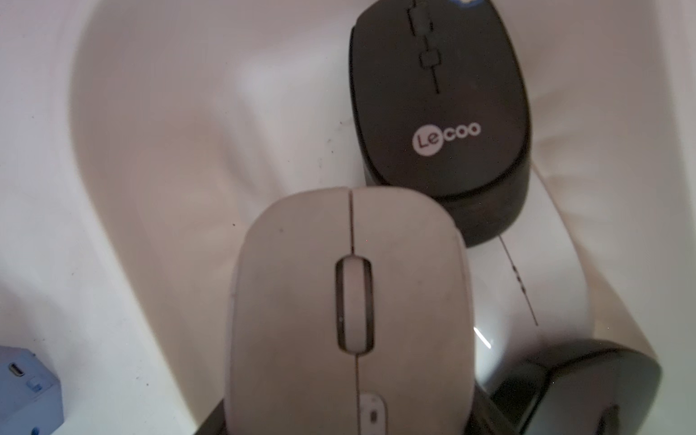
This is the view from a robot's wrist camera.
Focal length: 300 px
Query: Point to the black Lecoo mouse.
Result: 439,103
